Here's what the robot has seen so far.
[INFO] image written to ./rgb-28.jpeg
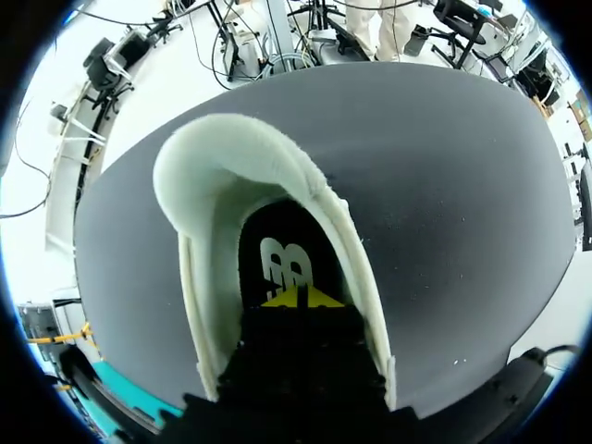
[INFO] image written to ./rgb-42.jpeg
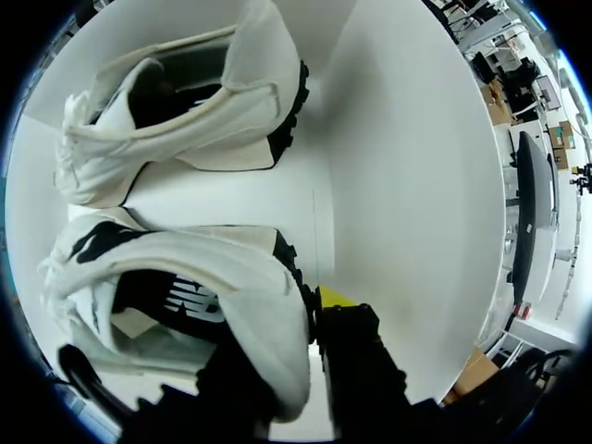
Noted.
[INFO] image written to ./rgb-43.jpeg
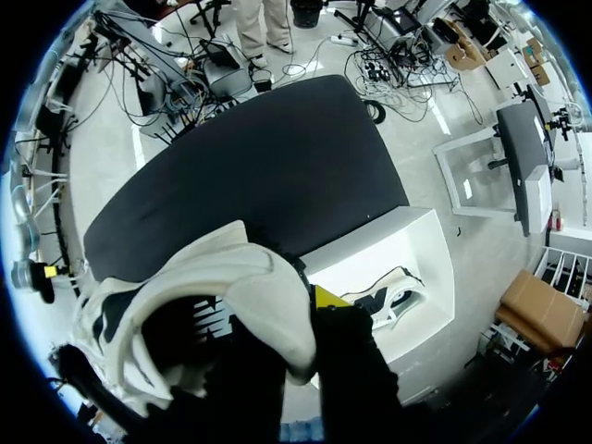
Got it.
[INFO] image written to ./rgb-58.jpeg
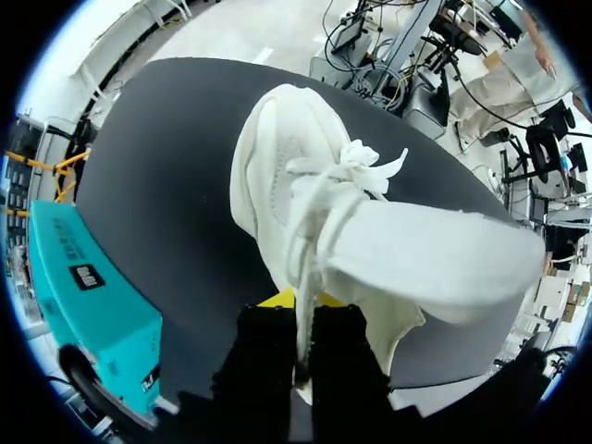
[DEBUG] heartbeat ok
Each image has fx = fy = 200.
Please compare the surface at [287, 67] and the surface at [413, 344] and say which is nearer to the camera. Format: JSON {"value": "surface at [413, 344]"}
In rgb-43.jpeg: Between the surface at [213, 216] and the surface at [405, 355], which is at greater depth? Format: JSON {"value": "surface at [405, 355]"}
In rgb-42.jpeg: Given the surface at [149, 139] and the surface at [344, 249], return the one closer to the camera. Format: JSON {"value": "surface at [149, 139]"}
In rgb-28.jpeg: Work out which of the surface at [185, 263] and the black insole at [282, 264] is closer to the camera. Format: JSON {"value": "surface at [185, 263]"}
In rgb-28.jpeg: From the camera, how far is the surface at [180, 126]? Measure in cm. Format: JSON {"value_cm": 19}
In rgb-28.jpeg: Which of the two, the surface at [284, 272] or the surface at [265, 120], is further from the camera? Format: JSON {"value": "surface at [265, 120]"}
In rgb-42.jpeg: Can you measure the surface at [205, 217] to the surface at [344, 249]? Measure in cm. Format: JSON {"value_cm": 12}
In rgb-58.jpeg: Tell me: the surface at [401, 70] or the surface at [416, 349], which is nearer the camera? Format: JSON {"value": "surface at [416, 349]"}
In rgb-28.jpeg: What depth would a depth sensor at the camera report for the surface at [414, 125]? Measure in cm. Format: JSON {"value_cm": 15}
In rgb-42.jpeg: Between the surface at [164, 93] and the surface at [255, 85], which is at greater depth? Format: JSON {"value": "surface at [164, 93]"}
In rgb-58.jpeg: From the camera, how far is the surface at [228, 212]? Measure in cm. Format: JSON {"value_cm": 22}
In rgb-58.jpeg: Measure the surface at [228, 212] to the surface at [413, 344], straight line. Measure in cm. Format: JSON {"value_cm": 33}
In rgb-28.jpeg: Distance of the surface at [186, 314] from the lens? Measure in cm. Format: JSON {"value_cm": 15}
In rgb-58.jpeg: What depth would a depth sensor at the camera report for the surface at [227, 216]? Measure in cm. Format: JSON {"value_cm": 22}
